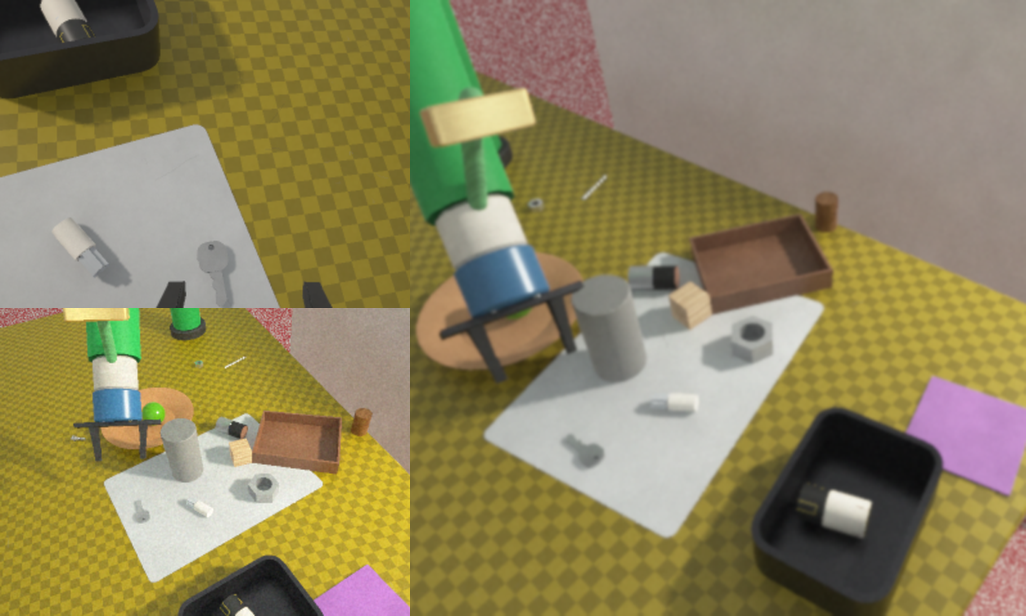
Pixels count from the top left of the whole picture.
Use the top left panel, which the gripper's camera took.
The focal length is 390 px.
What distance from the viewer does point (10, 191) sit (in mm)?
276

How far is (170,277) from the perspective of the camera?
0.26m

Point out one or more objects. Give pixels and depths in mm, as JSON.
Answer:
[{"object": "key", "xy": [213, 267], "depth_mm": 258}, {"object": "battery", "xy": [65, 17], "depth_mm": 308}, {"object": "tray", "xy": [16, 18], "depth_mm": 337}, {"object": "plug", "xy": [79, 246], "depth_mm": 251}]

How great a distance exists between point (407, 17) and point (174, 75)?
0.24 metres

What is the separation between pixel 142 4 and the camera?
0.33 meters

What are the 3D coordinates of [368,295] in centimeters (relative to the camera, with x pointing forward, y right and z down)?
(26.0, 11.4, 9.9)

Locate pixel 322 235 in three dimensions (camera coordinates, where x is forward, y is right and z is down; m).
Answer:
(0.277, 0.086, 0.059)

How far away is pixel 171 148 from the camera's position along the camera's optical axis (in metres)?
0.30

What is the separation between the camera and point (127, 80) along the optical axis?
32.3 cm

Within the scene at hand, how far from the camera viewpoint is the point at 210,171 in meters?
0.29

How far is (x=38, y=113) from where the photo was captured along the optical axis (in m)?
0.30

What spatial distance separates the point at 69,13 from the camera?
31.0cm
